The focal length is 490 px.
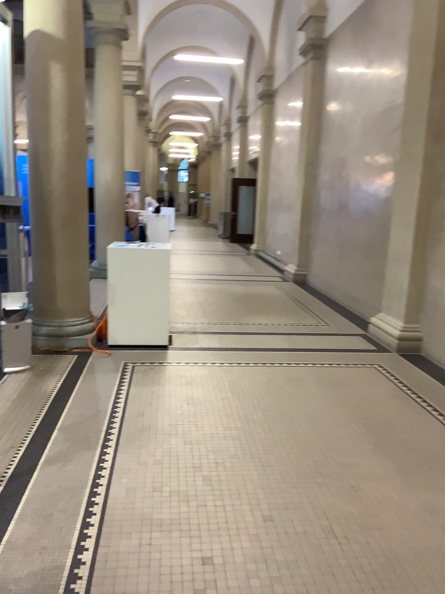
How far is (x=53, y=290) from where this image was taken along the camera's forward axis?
471 cm

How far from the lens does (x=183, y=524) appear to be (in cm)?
228

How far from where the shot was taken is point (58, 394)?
145 inches

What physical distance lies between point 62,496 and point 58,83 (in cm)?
356

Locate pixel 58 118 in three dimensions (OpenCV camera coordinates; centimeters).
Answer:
(-148, -156, 445)

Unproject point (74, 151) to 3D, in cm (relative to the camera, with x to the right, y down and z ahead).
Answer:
(-137, -129, 455)

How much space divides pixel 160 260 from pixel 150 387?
1.35 meters

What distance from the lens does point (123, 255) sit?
15.4 ft

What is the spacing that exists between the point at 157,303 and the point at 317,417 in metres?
2.04

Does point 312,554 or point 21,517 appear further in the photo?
point 21,517

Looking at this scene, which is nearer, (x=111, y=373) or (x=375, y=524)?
(x=375, y=524)

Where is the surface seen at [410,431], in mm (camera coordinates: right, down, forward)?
(1276, 953, 3322)

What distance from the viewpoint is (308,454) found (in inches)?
117

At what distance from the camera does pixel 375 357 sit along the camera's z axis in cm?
486

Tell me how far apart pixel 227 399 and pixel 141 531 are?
1605 mm

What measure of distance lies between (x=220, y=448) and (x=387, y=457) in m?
1.01

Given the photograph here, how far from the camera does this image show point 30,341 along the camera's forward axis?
4.33m

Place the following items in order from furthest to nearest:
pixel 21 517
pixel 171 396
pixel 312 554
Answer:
pixel 171 396
pixel 21 517
pixel 312 554

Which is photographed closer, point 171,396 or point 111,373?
point 171,396

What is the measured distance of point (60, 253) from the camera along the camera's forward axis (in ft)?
15.3

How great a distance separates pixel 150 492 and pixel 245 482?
0.51 metres

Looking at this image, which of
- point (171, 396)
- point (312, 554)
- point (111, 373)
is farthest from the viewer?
point (111, 373)

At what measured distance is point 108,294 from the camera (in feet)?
15.8
